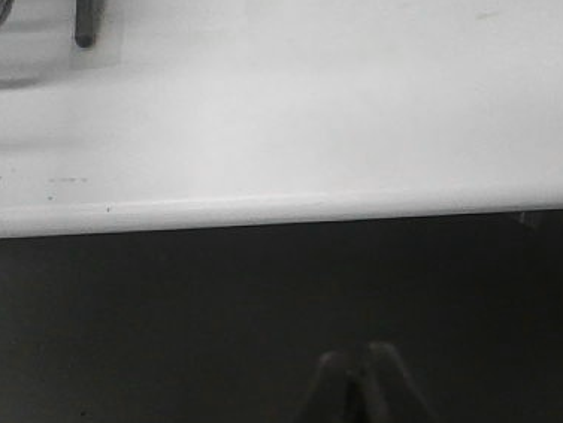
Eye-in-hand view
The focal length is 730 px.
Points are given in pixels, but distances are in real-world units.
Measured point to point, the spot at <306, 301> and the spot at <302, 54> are 73.4 centimeters apart.
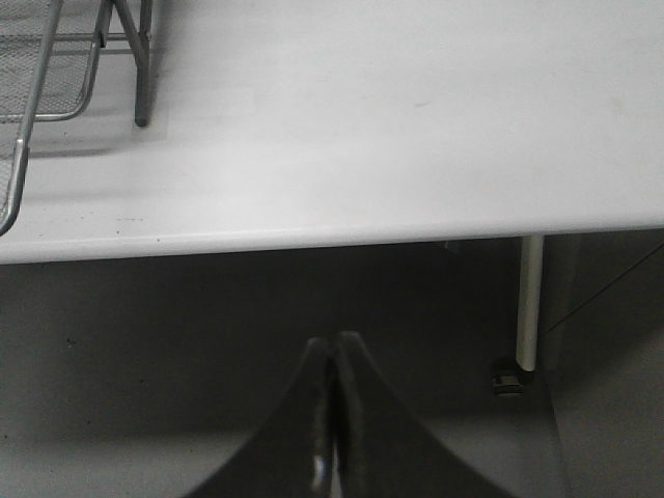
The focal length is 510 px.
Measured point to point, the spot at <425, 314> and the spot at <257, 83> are 77.8 centimeters apart.
